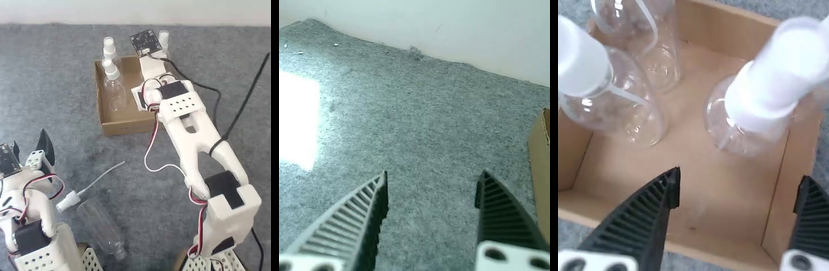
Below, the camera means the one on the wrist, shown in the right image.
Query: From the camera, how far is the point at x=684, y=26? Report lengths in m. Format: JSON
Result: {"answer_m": 0.205}
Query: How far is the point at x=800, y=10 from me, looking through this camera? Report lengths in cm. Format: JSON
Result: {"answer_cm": 23.5}
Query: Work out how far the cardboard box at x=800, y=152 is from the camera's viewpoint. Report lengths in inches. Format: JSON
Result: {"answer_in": 7.0}
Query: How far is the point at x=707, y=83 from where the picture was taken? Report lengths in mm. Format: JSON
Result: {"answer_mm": 220}
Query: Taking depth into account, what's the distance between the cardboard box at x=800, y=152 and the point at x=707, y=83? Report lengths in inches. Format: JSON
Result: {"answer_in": 3.8}
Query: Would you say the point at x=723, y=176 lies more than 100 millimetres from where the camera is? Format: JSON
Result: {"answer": true}
